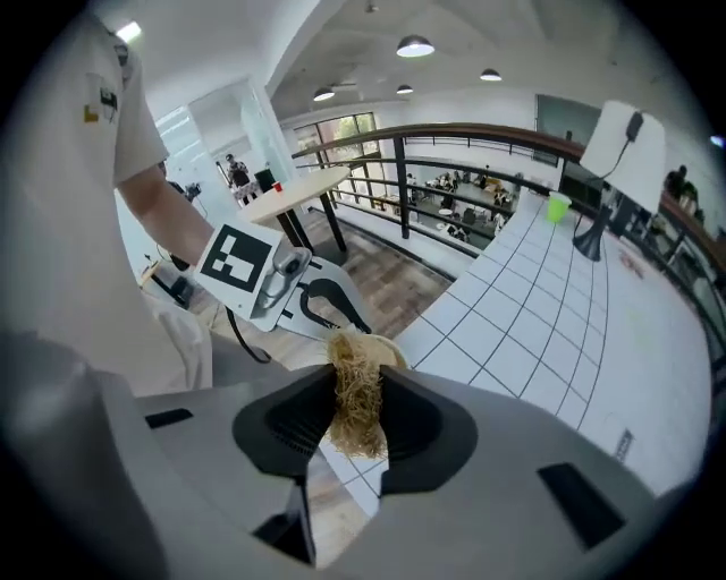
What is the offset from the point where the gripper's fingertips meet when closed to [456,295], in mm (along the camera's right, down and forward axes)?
(167, -34, 166)

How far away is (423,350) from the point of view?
23.0 centimetres

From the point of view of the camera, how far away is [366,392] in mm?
96

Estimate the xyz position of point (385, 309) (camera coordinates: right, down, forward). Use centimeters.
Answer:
(14.2, 17.0, 111.2)

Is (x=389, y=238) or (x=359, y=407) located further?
(x=389, y=238)

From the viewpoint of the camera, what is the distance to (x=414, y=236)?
1.303 meters

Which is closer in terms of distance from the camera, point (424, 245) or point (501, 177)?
point (501, 177)

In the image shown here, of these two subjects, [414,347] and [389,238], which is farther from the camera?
[389,238]

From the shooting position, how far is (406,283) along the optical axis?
1193 mm

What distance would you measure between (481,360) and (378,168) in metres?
4.757

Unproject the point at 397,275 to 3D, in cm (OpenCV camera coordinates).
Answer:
(25.4, -6.2, 125.6)

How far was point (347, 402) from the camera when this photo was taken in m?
0.096

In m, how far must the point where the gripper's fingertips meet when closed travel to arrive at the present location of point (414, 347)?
0.158

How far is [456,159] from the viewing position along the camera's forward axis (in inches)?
121.96

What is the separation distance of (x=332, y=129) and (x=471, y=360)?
502.4cm

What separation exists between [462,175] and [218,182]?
16.137 ft

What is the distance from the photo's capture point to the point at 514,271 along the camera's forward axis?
0.267 metres

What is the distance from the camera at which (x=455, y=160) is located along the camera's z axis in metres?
3.135

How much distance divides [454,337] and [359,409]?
0.193m

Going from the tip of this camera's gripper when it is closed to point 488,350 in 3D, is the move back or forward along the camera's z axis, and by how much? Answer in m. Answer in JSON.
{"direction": "forward", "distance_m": 0.095}

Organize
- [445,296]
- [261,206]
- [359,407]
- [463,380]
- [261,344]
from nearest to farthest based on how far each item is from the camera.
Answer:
[359,407] → [463,380] → [445,296] → [261,206] → [261,344]

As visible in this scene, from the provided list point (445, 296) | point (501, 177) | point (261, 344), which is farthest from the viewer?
point (261, 344)

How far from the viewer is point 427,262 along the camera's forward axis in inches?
44.01

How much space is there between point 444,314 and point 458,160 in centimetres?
451.7

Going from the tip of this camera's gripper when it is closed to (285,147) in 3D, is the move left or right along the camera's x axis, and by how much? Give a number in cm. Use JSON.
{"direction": "left", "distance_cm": 103.8}

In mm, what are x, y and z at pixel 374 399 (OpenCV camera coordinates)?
(7, 73, 95)

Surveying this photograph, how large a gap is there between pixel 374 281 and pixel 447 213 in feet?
8.053
